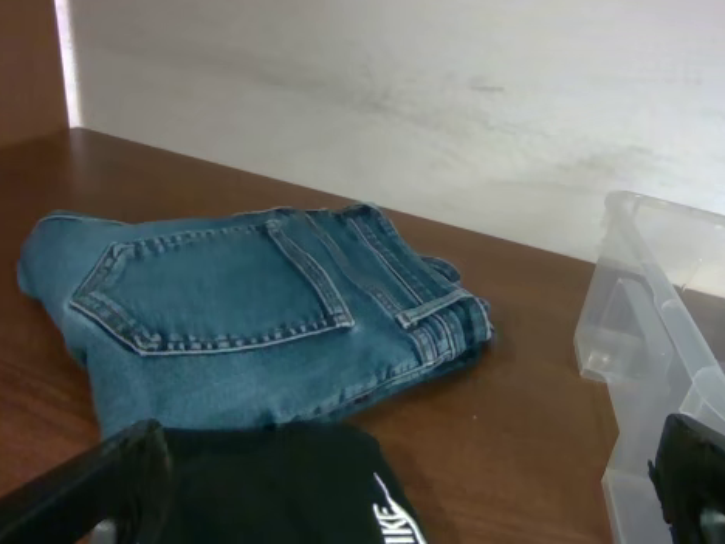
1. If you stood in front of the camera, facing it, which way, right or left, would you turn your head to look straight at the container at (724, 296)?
left
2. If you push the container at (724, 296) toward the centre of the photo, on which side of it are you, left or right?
right
